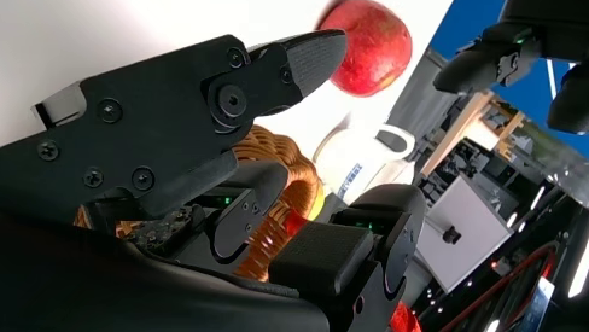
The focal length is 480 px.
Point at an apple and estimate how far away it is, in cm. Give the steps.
Pixel: (378, 57)
Endpoints: (329, 13), (394, 79)
Size in pixels = √((394 − 329)² + (79 − 13)²) = 93 px
Physical size ≈ 7.7 cm
Distance = focal length × physical size / size in pixels = 480 × 7.7 / 93 = 39.7 cm
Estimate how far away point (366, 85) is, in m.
0.40
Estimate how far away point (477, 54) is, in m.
0.28
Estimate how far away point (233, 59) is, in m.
0.09
